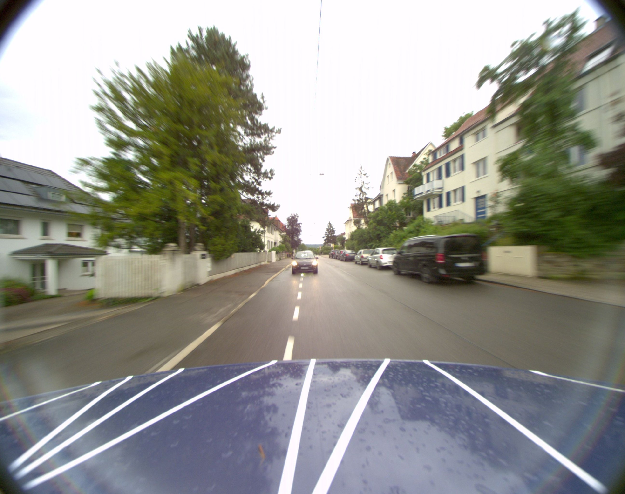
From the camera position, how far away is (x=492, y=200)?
16.5 metres

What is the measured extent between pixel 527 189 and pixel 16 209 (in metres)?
28.5

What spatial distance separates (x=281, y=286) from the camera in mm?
9819

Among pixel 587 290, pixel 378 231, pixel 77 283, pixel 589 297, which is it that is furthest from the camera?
pixel 378 231

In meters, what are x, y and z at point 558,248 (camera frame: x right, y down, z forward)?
(9.29, -0.04, 8.34)

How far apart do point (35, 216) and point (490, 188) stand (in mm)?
33392

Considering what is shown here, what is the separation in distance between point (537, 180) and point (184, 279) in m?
13.9

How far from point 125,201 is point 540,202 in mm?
16062

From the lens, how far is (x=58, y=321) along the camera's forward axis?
6.32 metres

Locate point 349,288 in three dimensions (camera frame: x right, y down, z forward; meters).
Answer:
(1.44, 1.55, 8.79)

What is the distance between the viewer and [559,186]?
8595 millimetres

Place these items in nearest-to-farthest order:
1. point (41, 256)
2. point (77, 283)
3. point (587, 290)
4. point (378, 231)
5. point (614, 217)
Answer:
1. point (587, 290)
2. point (614, 217)
3. point (41, 256)
4. point (77, 283)
5. point (378, 231)

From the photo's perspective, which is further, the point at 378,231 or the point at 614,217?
the point at 378,231

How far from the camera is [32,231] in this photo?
50.7 ft

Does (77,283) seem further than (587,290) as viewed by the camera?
Yes

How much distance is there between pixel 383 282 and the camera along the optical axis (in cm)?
981

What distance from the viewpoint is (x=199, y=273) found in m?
9.10

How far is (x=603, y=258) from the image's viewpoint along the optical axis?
7862 millimetres

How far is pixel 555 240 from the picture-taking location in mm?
8315

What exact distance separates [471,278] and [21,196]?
27.7 meters

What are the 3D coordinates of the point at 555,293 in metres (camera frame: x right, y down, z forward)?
(6.94, 1.26, 6.30)

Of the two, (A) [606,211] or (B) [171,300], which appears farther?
(A) [606,211]

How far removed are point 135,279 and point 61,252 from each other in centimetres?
1439
